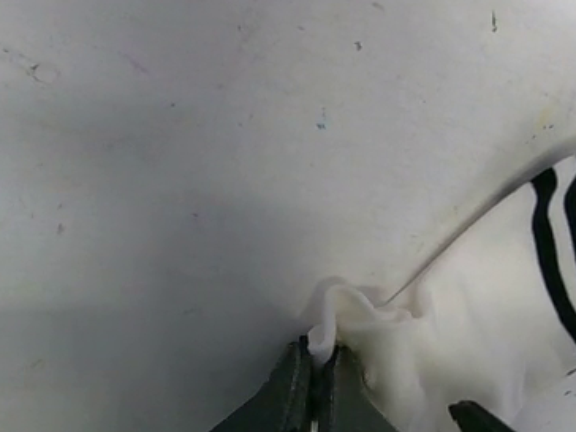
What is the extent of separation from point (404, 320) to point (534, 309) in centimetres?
4.6

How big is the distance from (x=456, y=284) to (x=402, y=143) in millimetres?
45

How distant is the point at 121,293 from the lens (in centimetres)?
12.5

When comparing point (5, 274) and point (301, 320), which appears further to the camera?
point (301, 320)

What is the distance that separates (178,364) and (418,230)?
0.066m

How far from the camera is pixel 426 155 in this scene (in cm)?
14.6

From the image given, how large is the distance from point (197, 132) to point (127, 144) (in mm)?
13

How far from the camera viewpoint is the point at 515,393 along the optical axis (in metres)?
0.184

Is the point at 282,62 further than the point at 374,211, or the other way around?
the point at 374,211

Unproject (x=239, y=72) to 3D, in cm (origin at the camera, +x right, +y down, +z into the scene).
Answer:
(-0.9, -2.6, 12.0)

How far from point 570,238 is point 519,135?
3.8cm

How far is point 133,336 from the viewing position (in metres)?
0.130

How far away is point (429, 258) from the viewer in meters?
0.159

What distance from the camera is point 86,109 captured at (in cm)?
11.0

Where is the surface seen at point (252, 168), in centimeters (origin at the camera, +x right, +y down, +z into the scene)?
(-0.7, -0.9, 12.8)

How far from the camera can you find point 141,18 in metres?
0.109

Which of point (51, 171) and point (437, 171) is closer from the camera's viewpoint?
point (51, 171)

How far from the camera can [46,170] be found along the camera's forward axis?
11.1 centimetres

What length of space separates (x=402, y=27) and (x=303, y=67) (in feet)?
0.078

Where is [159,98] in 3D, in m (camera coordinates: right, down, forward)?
(-0.022, -0.020, 0.115)

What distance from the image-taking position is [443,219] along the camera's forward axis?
156 mm
